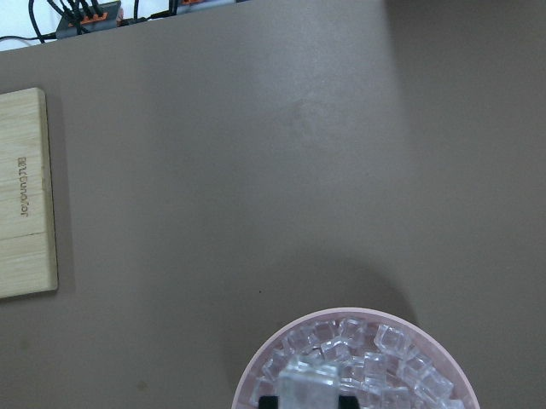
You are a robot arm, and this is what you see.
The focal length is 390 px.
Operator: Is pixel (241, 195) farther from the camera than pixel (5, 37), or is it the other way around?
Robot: Pixel (5, 37)
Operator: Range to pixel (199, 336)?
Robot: 425 mm
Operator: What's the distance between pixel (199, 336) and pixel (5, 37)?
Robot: 572 mm
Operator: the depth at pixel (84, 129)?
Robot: 474 mm
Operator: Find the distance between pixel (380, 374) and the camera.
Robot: 356 mm
